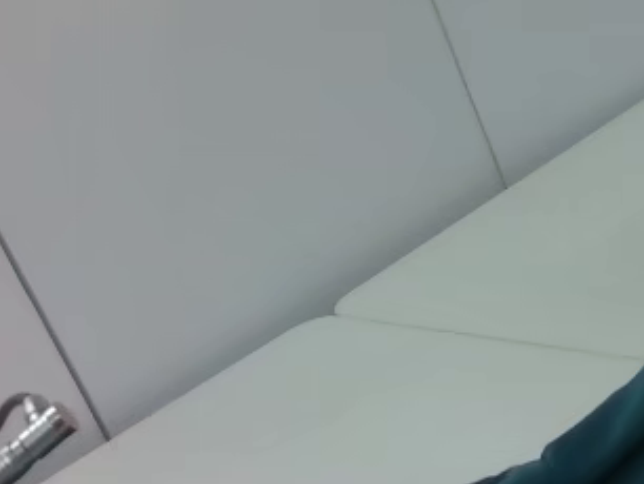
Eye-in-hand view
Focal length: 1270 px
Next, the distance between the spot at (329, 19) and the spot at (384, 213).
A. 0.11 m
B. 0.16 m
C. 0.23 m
B. 0.16 m
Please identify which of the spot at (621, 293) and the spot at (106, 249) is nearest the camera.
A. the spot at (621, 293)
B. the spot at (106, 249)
A. the spot at (621, 293)
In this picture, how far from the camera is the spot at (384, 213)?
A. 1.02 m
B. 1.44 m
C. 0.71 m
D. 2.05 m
A. 1.02 m
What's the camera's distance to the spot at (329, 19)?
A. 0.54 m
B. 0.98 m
B. 0.98 m
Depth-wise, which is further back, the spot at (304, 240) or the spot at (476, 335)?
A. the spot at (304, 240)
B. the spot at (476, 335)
A. the spot at (304, 240)
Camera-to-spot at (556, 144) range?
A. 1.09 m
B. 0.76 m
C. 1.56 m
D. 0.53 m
A. 1.09 m
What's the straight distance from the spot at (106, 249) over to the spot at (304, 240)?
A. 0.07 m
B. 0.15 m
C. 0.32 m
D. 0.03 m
B. 0.15 m
